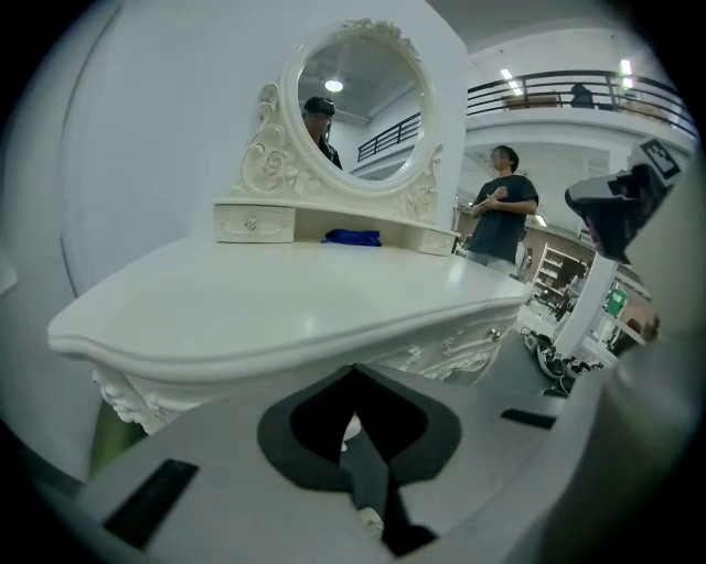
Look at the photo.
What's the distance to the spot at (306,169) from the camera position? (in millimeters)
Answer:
389
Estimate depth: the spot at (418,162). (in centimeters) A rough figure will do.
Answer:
49
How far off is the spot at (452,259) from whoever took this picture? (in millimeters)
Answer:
543
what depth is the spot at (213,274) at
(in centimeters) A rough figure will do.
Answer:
17
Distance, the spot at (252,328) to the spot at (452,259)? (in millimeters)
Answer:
631
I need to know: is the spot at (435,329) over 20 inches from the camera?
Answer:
no
